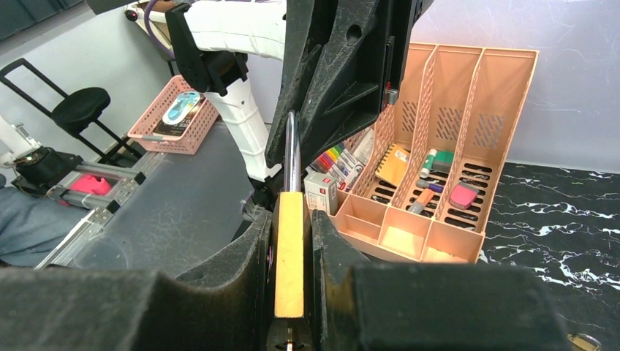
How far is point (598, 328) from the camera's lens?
470mm

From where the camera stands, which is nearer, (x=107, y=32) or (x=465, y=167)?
(x=465, y=167)

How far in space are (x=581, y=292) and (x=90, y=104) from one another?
81.63 inches

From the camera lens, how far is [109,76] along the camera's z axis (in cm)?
221.5

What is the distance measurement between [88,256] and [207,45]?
2.109ft

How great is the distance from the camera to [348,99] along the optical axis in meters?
0.188

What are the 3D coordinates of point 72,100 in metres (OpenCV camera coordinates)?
(-1.295, -0.426, 1.707)

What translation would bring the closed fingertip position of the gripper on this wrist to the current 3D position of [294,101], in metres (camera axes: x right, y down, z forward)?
(-0.001, -0.061, 0.028)

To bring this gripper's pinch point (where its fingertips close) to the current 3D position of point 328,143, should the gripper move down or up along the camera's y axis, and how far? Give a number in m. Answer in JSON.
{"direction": "up", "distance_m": 0.039}

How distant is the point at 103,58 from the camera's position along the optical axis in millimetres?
2157

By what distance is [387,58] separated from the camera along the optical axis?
0.622 ft

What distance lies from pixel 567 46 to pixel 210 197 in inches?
31.84

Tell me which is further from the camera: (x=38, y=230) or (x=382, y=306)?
(x=38, y=230)

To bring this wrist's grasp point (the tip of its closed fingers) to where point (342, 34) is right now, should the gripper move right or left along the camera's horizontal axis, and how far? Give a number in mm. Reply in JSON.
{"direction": "right", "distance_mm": 25}

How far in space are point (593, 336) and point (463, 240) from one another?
0.212 meters

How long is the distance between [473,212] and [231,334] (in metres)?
0.664

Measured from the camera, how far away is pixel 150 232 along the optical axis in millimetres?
772

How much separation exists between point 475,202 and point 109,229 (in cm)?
87.6

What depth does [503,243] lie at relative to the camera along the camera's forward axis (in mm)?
586

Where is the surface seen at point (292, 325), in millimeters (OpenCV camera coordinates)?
(-5, 42, 90)

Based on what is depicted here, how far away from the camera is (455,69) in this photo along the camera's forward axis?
593 mm

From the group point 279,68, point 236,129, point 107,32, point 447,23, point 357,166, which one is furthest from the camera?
point 107,32

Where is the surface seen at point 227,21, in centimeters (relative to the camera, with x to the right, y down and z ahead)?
(-9.8, -18.6, 37.4)

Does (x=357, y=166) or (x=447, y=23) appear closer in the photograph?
(x=447, y=23)

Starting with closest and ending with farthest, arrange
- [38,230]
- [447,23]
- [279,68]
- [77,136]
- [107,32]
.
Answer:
[447,23], [279,68], [38,230], [77,136], [107,32]

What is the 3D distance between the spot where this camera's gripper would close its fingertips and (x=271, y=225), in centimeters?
2.3

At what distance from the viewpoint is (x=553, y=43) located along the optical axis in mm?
559
